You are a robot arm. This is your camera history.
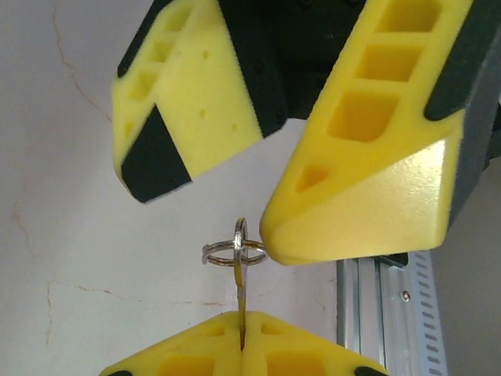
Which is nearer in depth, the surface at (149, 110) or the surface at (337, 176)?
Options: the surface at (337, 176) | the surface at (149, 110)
the surface at (337, 176)
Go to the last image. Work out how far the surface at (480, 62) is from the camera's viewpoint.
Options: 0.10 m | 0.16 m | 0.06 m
0.06 m
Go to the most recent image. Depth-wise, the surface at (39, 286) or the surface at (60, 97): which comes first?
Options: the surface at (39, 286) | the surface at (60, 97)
the surface at (39, 286)
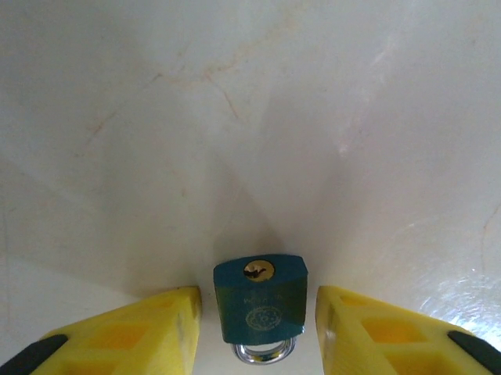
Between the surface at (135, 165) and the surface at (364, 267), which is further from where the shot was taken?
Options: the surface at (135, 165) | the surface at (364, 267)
the surface at (364, 267)
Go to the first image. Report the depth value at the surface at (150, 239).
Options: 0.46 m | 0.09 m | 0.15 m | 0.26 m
0.26 m
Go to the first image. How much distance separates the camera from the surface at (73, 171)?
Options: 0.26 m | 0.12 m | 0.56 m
0.26 m
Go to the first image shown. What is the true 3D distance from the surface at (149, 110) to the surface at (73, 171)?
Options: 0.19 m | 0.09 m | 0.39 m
0.19 m
